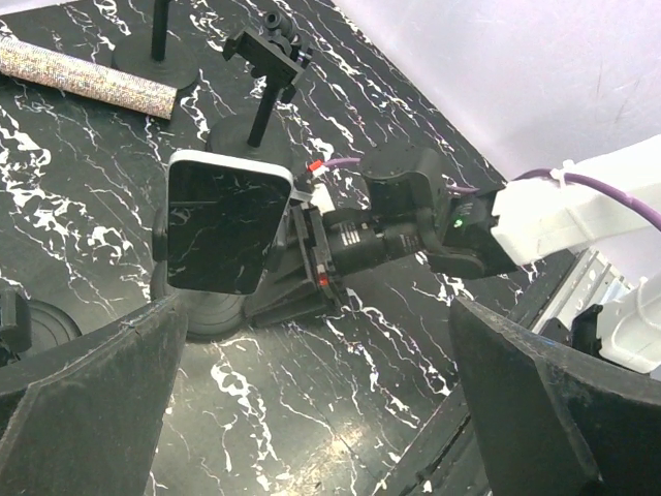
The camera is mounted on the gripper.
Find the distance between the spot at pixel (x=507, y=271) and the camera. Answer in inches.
16.6in
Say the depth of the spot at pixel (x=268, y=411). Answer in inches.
17.6in
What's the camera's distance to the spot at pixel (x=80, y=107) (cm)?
52.2cm
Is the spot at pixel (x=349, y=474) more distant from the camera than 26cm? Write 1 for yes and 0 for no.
1
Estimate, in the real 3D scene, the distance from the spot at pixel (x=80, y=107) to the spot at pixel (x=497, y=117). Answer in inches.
24.4in
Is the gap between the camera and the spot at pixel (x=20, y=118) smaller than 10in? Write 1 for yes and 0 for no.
0
